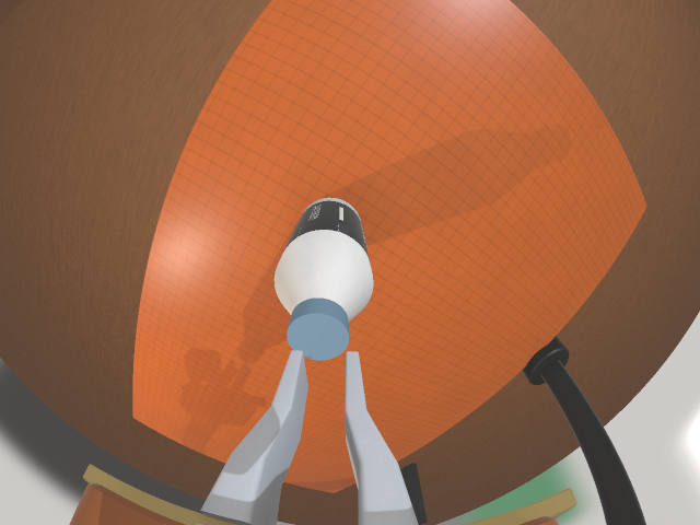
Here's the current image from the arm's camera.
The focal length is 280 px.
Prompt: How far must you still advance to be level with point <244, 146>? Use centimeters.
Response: Around 19.3 cm to go.

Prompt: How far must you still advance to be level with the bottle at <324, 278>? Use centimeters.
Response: Around 5.7 cm to go.

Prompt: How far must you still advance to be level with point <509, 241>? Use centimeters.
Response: Around 20.4 cm to go.

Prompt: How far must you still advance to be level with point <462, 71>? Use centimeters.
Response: Around 19.9 cm to go.

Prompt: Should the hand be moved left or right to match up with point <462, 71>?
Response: Easy: right.

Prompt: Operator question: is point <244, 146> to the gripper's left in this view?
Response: Yes.

